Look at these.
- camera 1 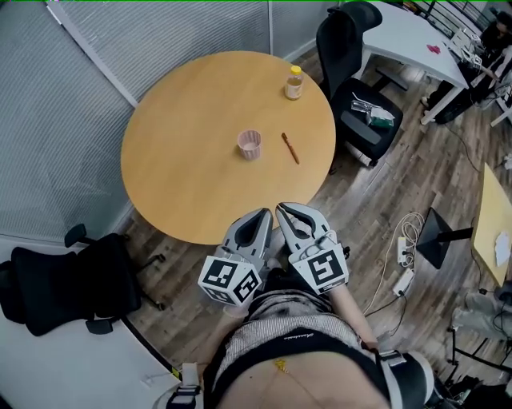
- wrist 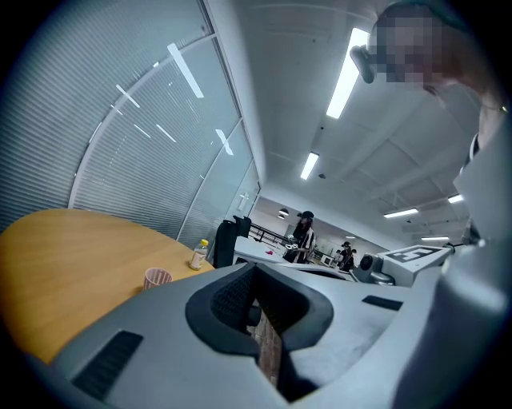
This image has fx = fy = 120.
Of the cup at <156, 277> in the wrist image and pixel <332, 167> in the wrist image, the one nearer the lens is the cup at <156, 277> in the wrist image.
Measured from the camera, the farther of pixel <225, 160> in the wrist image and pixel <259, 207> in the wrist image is pixel <259, 207> in the wrist image.
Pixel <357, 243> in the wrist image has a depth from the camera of 4.4 meters.
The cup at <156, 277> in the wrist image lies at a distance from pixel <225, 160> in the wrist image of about 1.6 meters.
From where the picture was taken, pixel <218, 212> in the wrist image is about 2.1 meters away.
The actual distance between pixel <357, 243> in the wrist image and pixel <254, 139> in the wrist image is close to 6.0 meters.
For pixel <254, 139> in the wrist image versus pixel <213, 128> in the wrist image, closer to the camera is pixel <213, 128> in the wrist image.
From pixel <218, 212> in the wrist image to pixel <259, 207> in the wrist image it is 3.0 meters.
